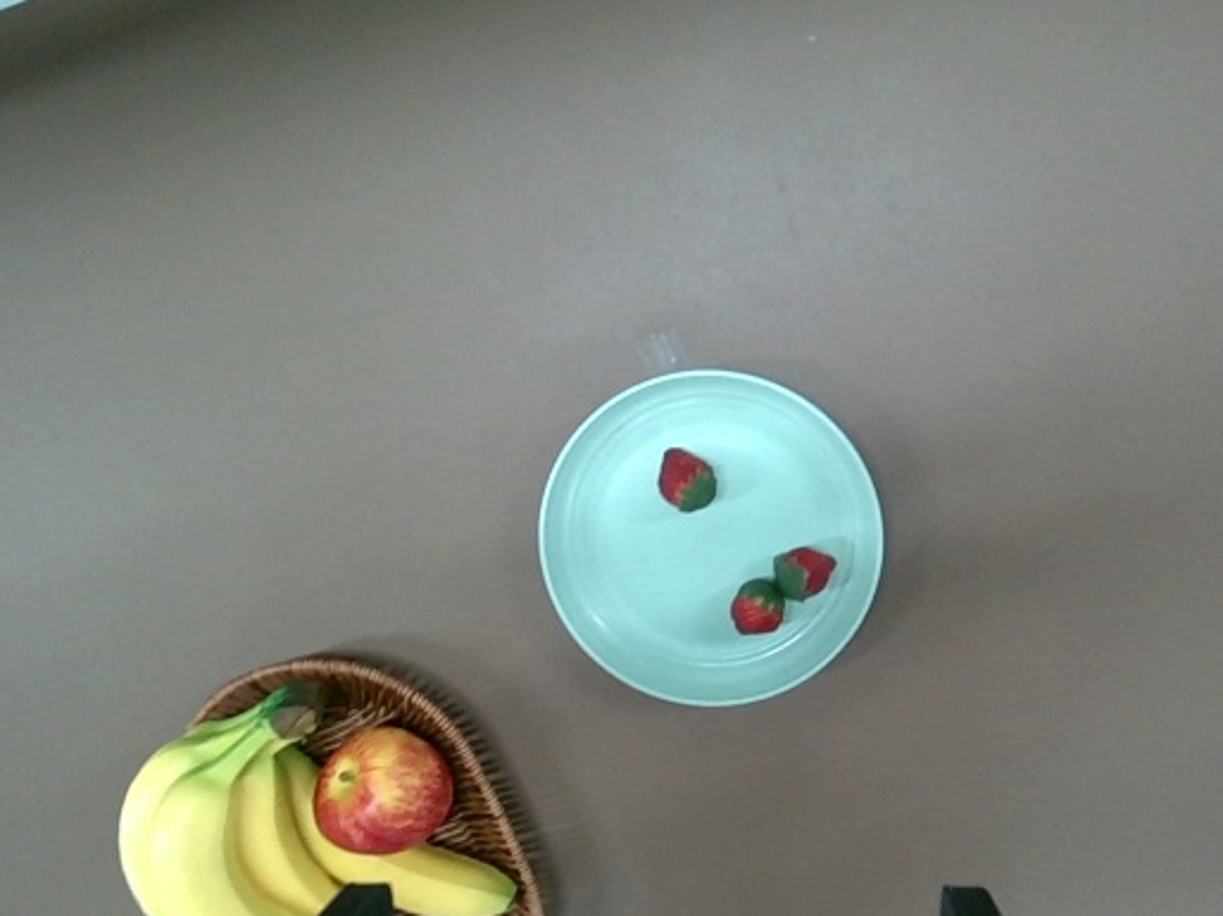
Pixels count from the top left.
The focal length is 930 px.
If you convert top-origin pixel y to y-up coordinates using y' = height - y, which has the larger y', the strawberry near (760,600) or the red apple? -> the strawberry
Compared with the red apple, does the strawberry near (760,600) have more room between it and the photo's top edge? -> no
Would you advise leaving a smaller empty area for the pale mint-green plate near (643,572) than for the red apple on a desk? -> no
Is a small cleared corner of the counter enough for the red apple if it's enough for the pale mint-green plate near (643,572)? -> yes
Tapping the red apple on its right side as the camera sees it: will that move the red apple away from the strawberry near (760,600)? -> yes
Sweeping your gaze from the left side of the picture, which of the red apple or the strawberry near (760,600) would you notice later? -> the strawberry
